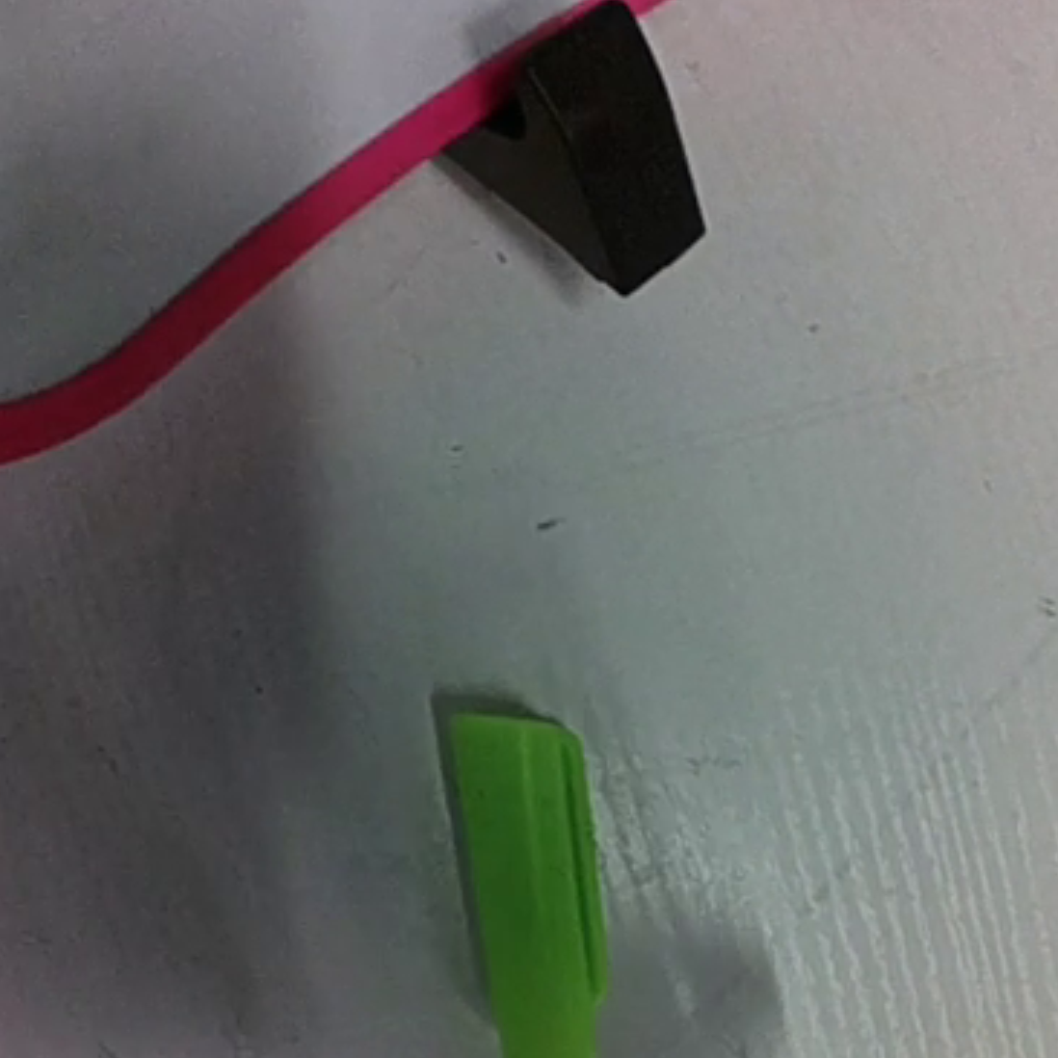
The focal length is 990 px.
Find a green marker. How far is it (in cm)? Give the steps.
Position in the image: (518, 773)
Opposite edges: (473, 903), (596, 884)
Size in the image = sqrt((596 - 473)^2 + (903 - 884)^2) = 124 px
Real size: about 1.4 cm
Distance = focal length * real size / size in the image = 990 * 1.4 / 124 = 11.2 cm
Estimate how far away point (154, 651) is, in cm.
10.1
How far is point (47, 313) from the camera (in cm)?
6.8
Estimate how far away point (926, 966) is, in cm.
12.6
